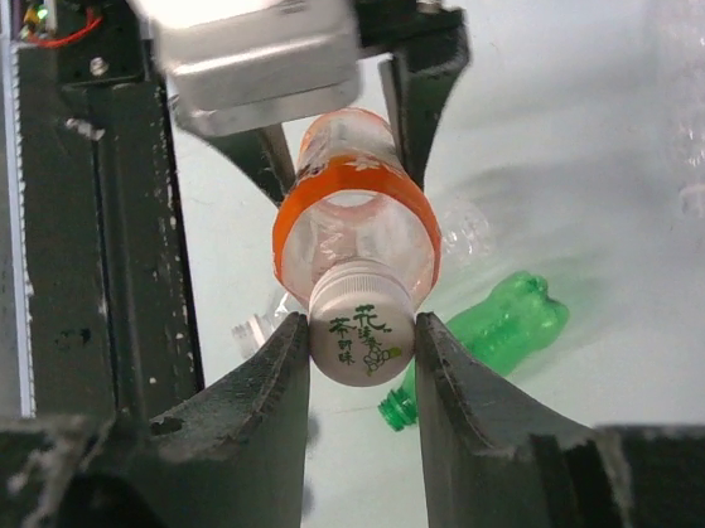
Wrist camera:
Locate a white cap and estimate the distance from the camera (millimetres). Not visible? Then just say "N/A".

(361,323), 142 mm

